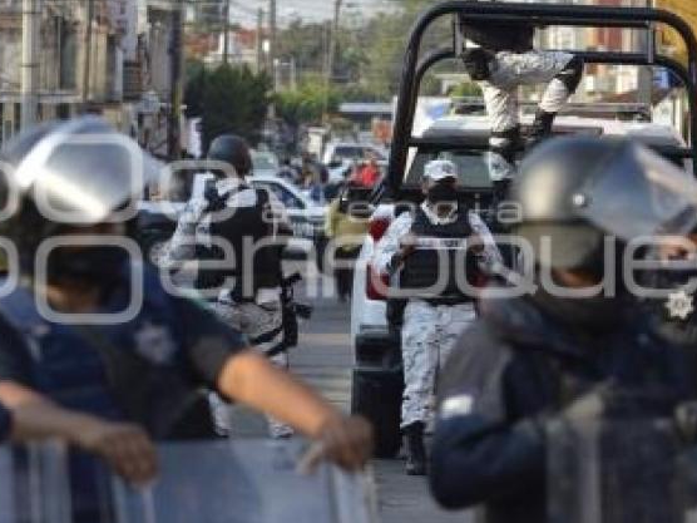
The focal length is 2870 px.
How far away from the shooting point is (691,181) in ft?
19.4

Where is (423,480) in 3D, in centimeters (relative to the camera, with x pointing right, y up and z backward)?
(37, -109, -1422)

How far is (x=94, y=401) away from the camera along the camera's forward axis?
18.5 ft

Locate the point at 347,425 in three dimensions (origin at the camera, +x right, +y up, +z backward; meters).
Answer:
(0.00, -0.32, -5.54)

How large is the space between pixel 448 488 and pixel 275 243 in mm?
8896

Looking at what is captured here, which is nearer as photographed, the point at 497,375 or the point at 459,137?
the point at 497,375

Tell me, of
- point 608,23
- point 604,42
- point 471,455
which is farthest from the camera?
point 604,42

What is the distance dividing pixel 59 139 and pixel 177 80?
68838 mm

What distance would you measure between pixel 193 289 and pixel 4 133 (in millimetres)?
49983

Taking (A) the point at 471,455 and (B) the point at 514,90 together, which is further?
(B) the point at 514,90

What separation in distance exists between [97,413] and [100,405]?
2 centimetres

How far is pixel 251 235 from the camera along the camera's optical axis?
14.0 m

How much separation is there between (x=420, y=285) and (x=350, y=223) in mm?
18104

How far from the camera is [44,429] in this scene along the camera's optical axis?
535 cm

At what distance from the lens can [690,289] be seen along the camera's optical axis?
1043cm

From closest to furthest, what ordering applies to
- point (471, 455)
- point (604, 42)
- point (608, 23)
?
point (471, 455) → point (608, 23) → point (604, 42)

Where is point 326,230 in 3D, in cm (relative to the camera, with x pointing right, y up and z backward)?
(-28, 39, -3609)

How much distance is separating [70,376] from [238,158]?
337 inches

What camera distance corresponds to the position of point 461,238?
14208 mm

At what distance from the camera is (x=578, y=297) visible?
17.6ft

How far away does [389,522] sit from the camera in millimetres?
12724

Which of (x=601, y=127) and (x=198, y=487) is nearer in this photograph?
(x=198, y=487)

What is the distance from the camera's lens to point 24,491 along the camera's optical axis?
5.37 m
